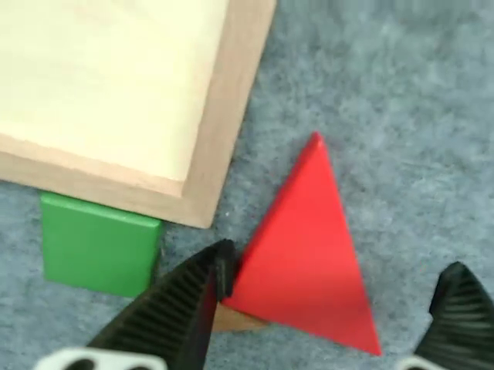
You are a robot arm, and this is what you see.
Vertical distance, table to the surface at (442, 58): 0.000 m
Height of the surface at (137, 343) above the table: 0.045 m
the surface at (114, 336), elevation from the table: 0.044 m
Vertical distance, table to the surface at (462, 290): 0.029 m
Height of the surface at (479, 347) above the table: 0.047 m
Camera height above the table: 0.095 m
